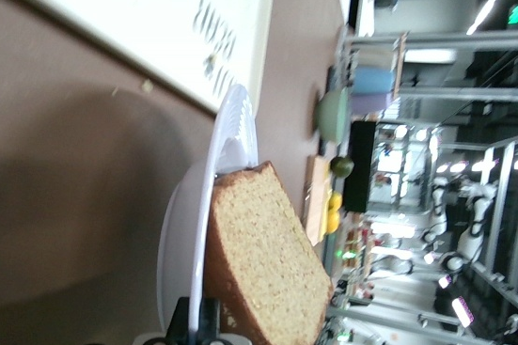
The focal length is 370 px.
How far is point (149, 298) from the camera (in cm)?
27.5
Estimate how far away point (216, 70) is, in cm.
32.9
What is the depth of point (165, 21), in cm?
24.6
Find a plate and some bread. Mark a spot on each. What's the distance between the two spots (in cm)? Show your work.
Plate: at (232, 148), depth ≈ 24.4 cm
Bread: at (266, 274), depth ≈ 19.9 cm
Gap in the image plane ≈ 7.7 cm
Depth gap = 24.4 - 19.9 = 4.5 cm
Total distance = √(gap in the image plane² + depth gap²) = √(7.7² + 4.5²) = 8.9 cm
